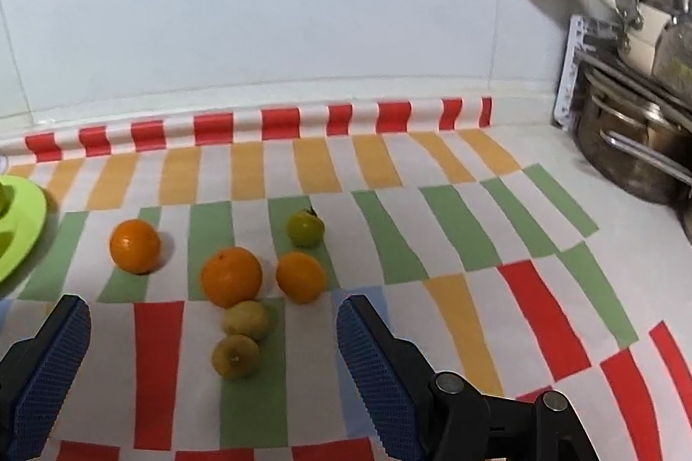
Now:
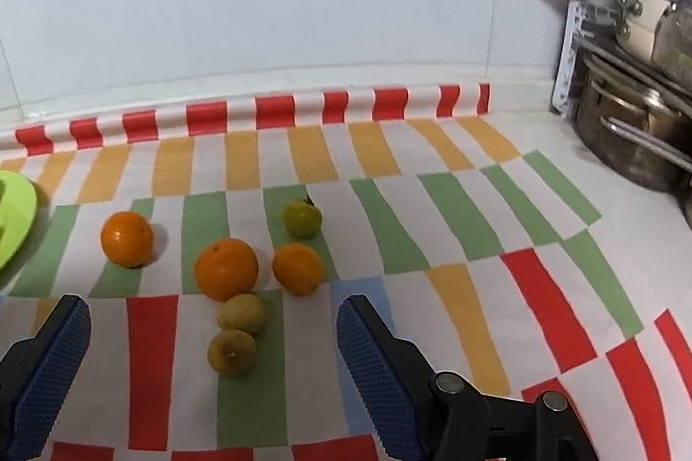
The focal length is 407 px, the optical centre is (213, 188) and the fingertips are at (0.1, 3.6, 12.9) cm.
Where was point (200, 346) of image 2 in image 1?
[205, 350]
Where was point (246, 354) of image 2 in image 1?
[249, 359]
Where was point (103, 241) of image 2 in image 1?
[111, 248]
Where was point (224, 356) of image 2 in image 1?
[228, 360]
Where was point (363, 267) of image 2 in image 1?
[364, 276]
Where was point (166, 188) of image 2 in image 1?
[173, 196]
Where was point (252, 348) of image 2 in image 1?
[255, 353]
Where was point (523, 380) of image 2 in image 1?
[517, 389]
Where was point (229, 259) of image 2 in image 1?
[234, 267]
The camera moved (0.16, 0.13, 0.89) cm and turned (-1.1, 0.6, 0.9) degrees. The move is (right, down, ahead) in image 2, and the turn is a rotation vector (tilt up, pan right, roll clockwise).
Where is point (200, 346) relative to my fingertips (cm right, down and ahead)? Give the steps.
Same point in image 1: (205, 350)
Lens distortion: small
Without the rotation = (205, 350) rotated by (1.1, -0.6, -0.9) degrees = (203, 341)
Shift in y = 341 − 346 = -5 px, too small to triangulate
Depth ≈ 23.5 cm
Right of the camera ≈ -0.8 cm
Down from the camera ≈ 9.6 cm
Offset = (right, down, depth) − fingertips = (-0.8, 9.6, 23.5) − (0.1, 3.6, 12.9) = (-0.9, 6.0, 10.6) cm
Would the fingertips close on that exact spot? no
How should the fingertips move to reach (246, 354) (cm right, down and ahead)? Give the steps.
Same point in image 1: (249, 359)
Lens distortion: small
Without the rotation = (249, 359) rotated by (1.1, -0.6, -0.9) degrees = (247, 349)
Shift in y = 349 − 354 = -5 px, too small to triangulate
Depth ≈ 20.5 cm
Right of the camera ≈ 1.7 cm
Down from the camera ≈ 8.9 cm
Offset = (right, down, depth) − fingertips = (1.7, 8.9, 20.5) − (0.1, 3.6, 12.9) = (1.6, 5.3, 7.6) cm
Would the fingertips close on that exact spot? no
